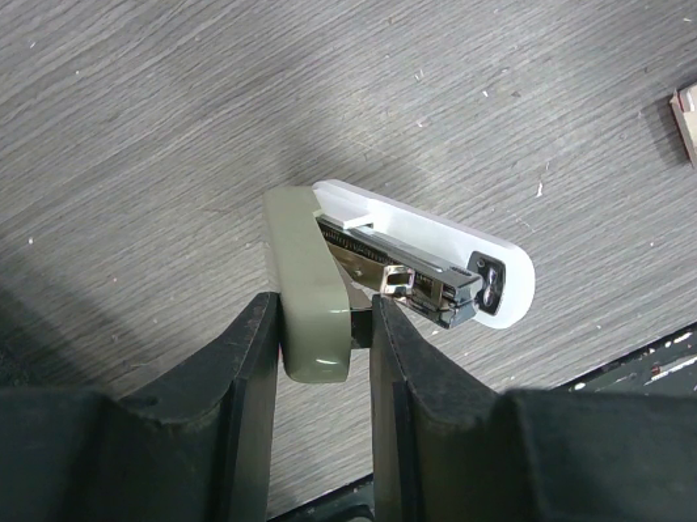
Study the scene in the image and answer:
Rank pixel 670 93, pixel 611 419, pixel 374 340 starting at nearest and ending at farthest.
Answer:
pixel 611 419 < pixel 374 340 < pixel 670 93

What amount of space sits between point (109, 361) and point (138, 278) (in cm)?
5.4

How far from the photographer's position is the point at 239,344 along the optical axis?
0.332ft

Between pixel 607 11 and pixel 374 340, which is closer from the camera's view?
pixel 374 340

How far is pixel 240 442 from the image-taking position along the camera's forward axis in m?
0.073

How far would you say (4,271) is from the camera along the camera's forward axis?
0.843 feet

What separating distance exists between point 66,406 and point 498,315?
0.493ft

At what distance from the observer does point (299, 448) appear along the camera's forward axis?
0.306 metres

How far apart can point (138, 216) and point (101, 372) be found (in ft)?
0.307

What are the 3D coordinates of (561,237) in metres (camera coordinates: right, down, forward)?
(0.112, -0.013, 0.275)

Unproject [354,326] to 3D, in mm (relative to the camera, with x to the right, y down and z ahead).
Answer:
(1, 17, 134)

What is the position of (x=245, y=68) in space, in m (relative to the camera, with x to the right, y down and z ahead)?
(-0.048, -0.090, 0.235)

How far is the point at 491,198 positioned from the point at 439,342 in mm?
84

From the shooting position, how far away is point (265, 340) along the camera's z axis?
0.106 m

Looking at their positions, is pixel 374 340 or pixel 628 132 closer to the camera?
pixel 374 340

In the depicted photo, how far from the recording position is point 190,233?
0.259 metres

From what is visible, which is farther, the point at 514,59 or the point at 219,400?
the point at 514,59

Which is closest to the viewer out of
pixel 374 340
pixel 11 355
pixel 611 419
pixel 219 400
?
pixel 611 419

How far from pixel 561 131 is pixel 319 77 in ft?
0.403

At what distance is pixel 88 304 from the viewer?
267 mm

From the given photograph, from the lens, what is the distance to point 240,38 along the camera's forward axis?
230 millimetres

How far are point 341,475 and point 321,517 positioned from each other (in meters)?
0.034

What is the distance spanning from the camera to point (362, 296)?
0.145 meters
